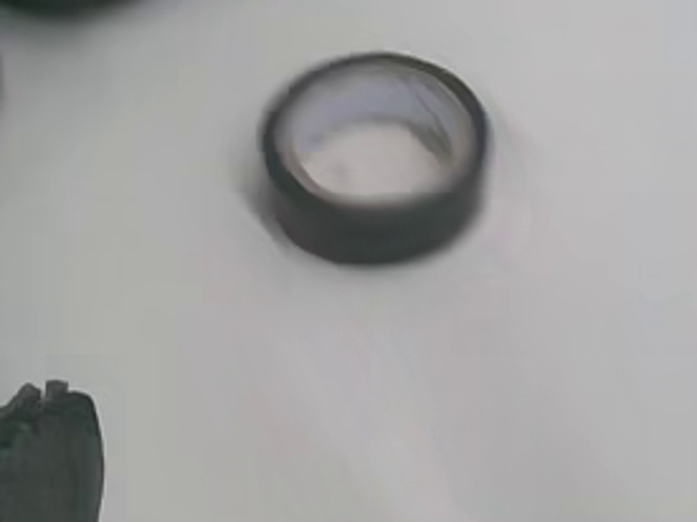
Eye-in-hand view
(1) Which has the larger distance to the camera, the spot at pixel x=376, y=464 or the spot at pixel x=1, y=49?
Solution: the spot at pixel x=1, y=49
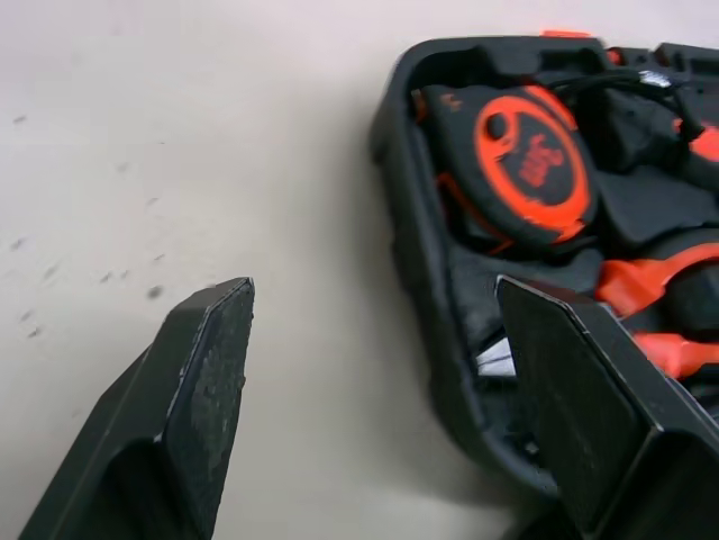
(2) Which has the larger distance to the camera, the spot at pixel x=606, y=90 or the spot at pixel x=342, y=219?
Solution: the spot at pixel x=606, y=90
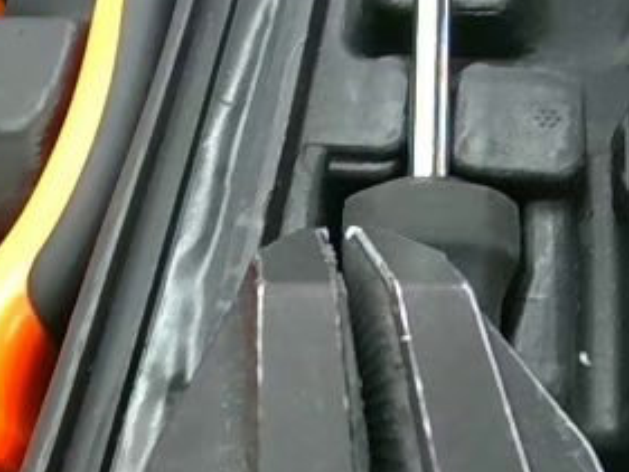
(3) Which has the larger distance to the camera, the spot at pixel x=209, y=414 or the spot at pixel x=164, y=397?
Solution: the spot at pixel x=164, y=397
